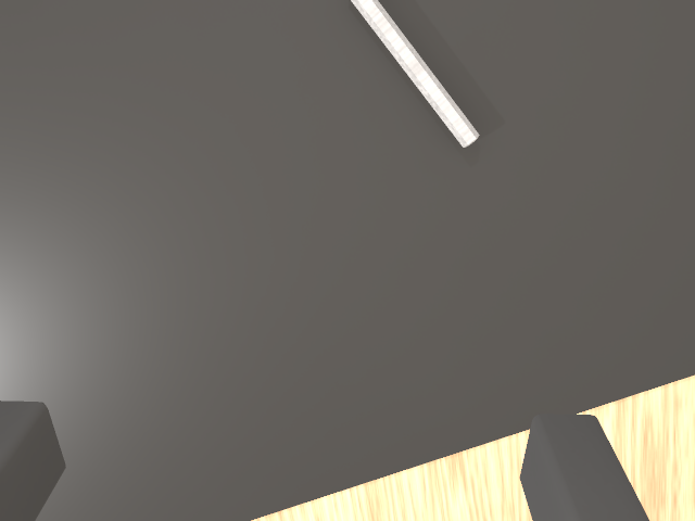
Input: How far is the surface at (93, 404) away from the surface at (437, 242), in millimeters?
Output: 131
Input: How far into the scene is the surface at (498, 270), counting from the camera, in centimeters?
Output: 17.2
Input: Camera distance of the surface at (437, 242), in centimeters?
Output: 17.2
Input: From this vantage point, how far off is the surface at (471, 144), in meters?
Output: 0.163
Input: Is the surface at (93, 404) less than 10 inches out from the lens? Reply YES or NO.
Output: YES
